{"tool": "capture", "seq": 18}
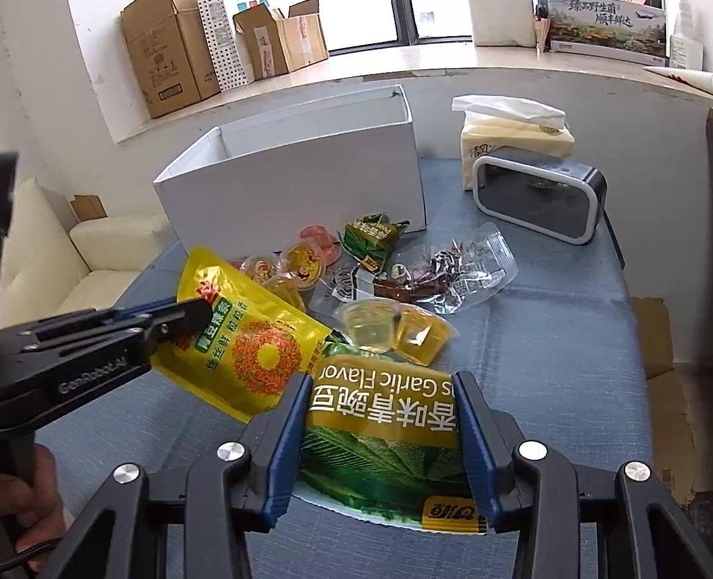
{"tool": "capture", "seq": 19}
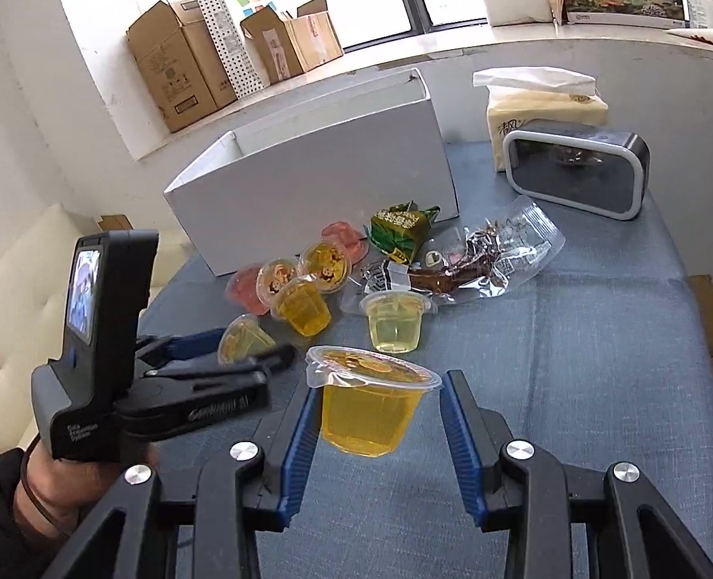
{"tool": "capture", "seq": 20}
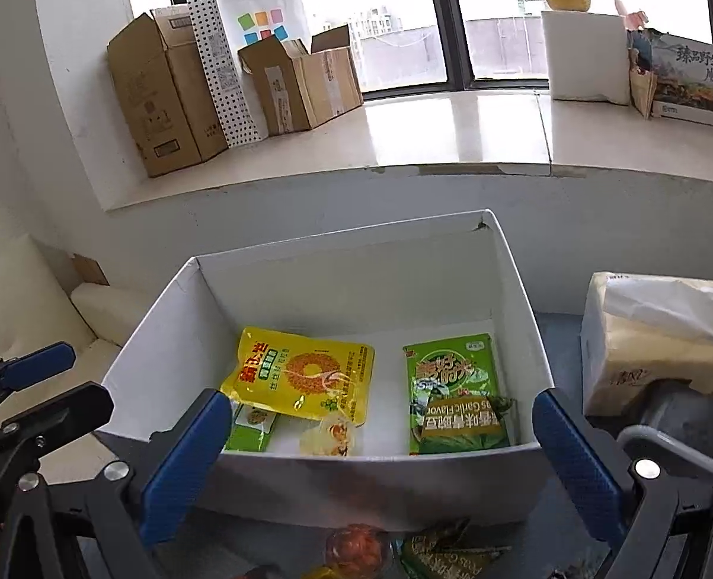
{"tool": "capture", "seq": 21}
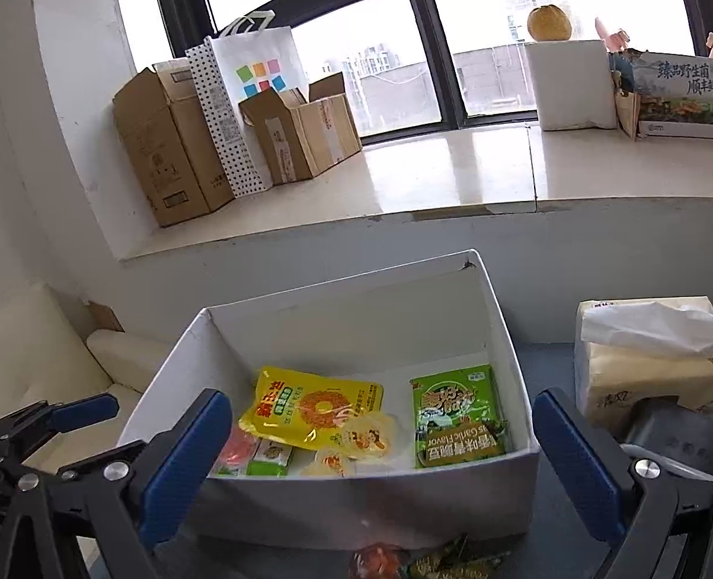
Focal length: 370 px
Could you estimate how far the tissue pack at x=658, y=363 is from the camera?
0.180 metres
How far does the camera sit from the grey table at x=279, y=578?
0.213 metres
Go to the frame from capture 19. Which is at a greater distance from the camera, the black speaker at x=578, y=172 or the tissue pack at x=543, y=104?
the tissue pack
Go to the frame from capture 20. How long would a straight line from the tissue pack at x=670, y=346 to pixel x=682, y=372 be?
0.020 metres
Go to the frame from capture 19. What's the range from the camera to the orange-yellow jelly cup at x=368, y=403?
0.110 metres
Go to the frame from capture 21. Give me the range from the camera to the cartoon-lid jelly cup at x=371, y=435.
0.305 metres
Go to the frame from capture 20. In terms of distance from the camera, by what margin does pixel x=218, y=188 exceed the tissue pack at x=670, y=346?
0.343 metres
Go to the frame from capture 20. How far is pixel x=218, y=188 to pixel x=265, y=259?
0.253 metres
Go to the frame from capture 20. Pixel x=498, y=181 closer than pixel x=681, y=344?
no
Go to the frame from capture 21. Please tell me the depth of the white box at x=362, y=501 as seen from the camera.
0.165 metres
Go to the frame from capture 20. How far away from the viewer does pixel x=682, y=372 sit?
0.161 metres
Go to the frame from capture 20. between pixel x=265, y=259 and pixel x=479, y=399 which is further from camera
pixel x=265, y=259
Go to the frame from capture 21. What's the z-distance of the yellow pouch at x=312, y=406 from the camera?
0.331 metres
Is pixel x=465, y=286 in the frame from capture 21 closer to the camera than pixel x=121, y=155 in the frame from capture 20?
yes
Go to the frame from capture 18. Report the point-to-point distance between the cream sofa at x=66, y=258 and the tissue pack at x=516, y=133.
1.445 metres
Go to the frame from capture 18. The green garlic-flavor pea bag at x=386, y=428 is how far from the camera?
0.102 metres
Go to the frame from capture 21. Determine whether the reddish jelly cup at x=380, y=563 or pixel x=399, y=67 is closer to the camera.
the reddish jelly cup at x=380, y=563
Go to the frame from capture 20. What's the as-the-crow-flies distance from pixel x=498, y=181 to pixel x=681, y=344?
0.239 metres
